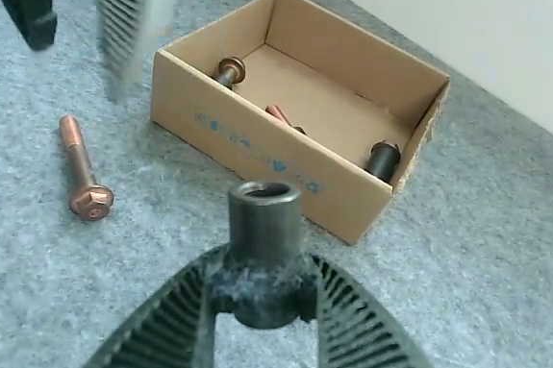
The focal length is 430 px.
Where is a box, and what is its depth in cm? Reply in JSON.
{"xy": [262, 150], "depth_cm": 24.2}
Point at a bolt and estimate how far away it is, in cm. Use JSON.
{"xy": [84, 170], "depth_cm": 22.9}
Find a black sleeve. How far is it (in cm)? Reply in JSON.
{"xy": [264, 223], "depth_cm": 10.3}
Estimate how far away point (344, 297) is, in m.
0.102
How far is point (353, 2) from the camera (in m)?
0.503
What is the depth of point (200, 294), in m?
0.105
